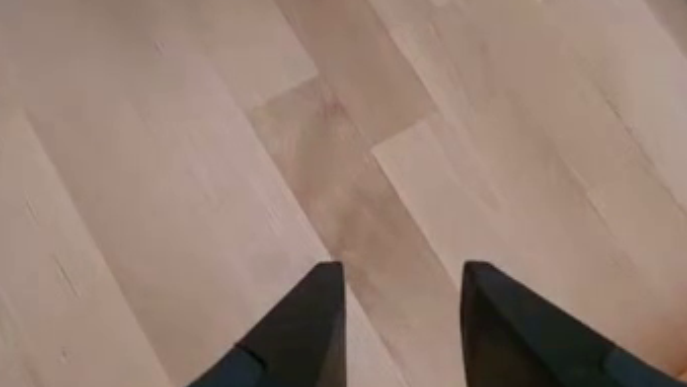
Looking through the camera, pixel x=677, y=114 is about 0.386 metres away.
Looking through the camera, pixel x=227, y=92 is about 0.337 metres away.
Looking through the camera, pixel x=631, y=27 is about 0.397 metres away.
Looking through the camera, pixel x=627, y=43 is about 0.393 metres away.
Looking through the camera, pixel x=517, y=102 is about 0.368 metres away.
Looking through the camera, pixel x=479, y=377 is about 0.097 metres away.
